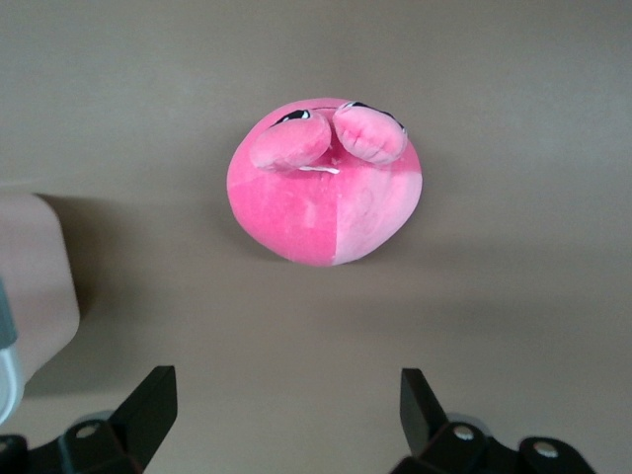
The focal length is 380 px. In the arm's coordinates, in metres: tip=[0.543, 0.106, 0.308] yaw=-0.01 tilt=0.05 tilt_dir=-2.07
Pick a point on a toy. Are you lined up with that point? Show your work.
Toy: at (326, 183)
Going straight down, the gripper lands at: (310, 267)
Gap right in the image ≈ 0.016 m
Gap up in the image ≈ 0.079 m
Image right, in the arm's axes = (cos(yaw), sin(yaw)) = (cos(-0.01), sin(-0.01)) = (1.000, -0.010)
Image up, in the arm's axes = (-sin(yaw), cos(yaw)) = (0.010, 1.000)
Move = gap right × image right + gap up × image up = 0.016 × (1.000, -0.010) + 0.079 × (0.010, 1.000) = (0.017, 0.079) m
Goal = tip + move = (0.543, 0.106) + (0.017, 0.079) = (0.560, 0.185) m
Distance to move = √(0.017² + 0.079²) = 0.081 m
Lined up (within 0.02 m)? 0.081 ≥ 0.02, so no
